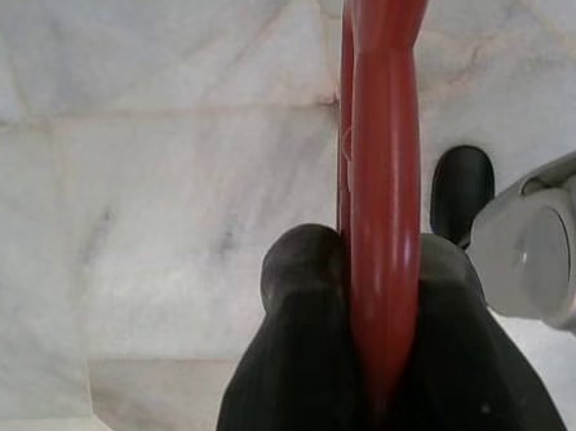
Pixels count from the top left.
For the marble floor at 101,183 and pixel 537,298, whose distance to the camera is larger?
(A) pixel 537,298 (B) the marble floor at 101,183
B

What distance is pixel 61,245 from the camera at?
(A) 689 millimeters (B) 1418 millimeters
A

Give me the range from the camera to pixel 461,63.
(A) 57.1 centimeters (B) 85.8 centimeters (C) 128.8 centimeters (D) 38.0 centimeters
A

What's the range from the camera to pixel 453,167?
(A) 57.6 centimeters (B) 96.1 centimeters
A

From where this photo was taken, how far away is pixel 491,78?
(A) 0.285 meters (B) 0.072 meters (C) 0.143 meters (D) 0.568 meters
D

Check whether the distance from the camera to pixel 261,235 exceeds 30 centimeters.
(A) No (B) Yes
B

